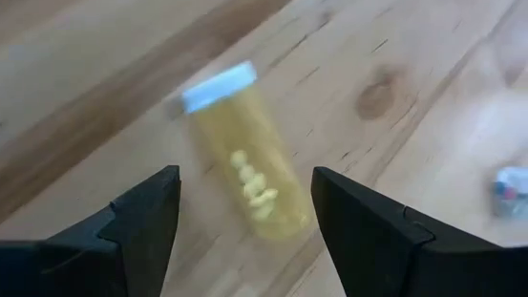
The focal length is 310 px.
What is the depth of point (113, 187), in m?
0.11
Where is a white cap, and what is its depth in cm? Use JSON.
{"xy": [221, 86], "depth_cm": 12.3}
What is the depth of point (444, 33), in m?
0.19
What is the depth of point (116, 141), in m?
0.11
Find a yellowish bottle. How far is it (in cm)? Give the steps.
Pixel: (223, 104)
Edges: (214, 78), (292, 234)
Apparent span = sqrt((292 - 214)^2 + (234 - 78)^2) = 174 px
True span: about 7.5 cm
Distance = focal length * true span / apparent span = 310 * 7.5 / 174 = 13.4 cm
